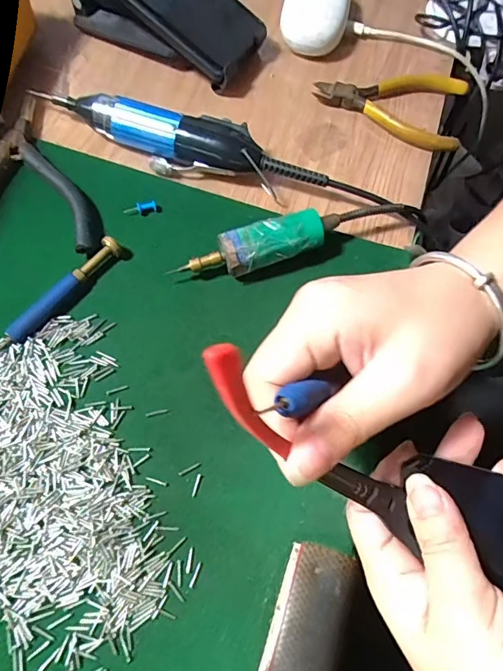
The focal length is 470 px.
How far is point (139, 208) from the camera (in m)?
0.325
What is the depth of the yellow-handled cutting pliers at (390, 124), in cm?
38.9
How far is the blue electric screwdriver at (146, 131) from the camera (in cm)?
34.2
